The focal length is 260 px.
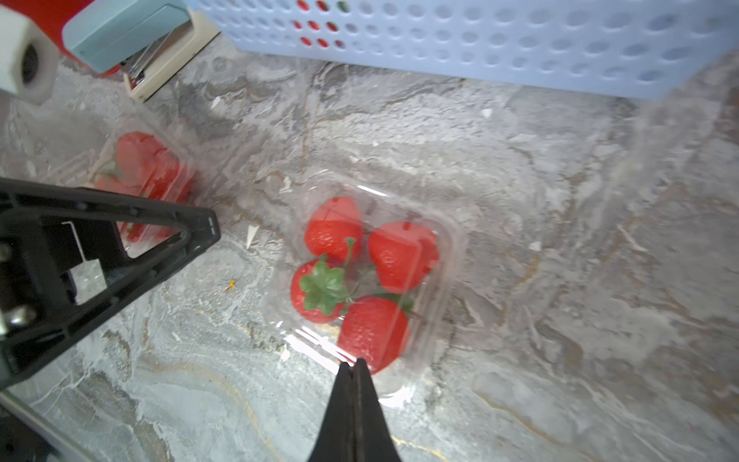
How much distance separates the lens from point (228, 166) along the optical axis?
0.788 ft

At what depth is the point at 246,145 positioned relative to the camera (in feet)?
0.776

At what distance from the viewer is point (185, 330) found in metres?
0.231

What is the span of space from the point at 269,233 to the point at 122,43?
21.6 cm

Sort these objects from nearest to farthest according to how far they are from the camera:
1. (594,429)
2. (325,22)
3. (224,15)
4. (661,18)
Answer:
(661,18), (594,429), (325,22), (224,15)

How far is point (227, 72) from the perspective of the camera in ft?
0.841

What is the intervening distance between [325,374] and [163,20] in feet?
1.052

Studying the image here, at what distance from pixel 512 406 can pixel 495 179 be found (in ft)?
0.421

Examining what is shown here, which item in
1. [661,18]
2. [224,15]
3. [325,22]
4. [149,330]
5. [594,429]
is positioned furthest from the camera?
[149,330]

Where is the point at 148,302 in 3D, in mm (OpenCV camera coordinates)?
(-198, 67, 249)

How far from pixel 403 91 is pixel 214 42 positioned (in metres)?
0.213

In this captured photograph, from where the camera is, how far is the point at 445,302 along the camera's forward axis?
0.169 m

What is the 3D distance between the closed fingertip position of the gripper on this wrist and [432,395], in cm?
9.7

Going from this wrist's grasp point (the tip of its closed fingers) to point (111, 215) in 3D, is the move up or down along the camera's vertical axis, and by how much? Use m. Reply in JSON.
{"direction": "up", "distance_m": 0.056}

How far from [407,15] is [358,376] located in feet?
0.560

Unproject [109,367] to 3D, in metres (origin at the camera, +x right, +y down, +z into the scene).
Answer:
(-0.241, 0.128, 0.254)

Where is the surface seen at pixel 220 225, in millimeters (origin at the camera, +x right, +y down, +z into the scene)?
(-121, -3, 235)

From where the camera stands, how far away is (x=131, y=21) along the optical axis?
0.746 feet

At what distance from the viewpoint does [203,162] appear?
250mm

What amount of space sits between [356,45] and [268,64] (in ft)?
0.328

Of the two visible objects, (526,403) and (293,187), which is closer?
(526,403)

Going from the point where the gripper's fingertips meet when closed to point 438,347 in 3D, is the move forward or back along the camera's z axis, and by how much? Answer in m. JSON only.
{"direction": "forward", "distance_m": 0.072}

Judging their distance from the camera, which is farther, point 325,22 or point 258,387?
point 258,387

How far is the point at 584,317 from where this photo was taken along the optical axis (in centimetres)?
14.6

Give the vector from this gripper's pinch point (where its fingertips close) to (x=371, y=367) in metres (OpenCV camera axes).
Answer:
(0.008, 0.020, 0.044)

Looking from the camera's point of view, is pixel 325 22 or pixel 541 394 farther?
pixel 325 22

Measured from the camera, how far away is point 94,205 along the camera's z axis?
0.343ft
